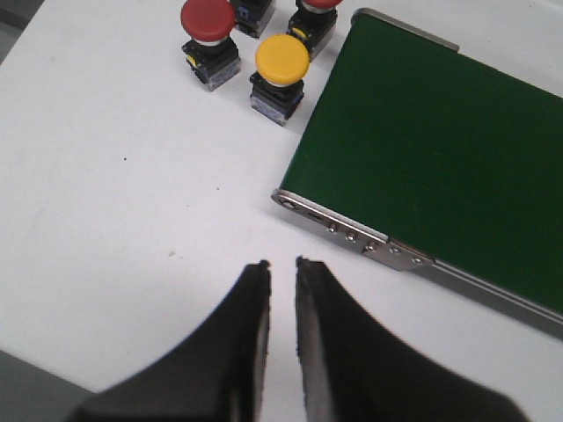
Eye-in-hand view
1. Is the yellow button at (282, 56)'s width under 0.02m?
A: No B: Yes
A
